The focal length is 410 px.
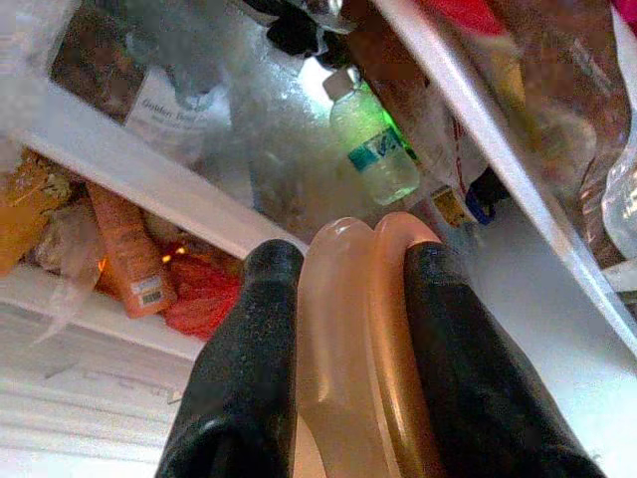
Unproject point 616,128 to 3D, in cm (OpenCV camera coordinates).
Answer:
(9.5, -3.5, 13.0)

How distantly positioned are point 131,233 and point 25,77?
223 millimetres

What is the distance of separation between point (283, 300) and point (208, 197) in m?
0.187

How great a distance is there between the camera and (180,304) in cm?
41.7

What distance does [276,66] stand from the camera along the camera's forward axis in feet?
1.271

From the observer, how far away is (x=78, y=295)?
14.50 inches

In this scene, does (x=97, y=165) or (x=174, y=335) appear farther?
(x=174, y=335)

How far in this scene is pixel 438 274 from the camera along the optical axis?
0.255 feet

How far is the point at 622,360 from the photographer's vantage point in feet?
1.402

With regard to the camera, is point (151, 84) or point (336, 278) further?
point (151, 84)

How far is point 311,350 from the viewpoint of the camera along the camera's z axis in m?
0.078

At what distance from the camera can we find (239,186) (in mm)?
378

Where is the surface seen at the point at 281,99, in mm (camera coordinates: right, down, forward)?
(-39, -133, 388)

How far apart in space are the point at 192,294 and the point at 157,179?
0.731 feet

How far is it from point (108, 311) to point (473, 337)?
0.399 m

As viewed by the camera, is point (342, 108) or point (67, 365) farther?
point (67, 365)

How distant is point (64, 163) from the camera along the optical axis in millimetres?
185

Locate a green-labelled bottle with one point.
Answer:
[377,147]
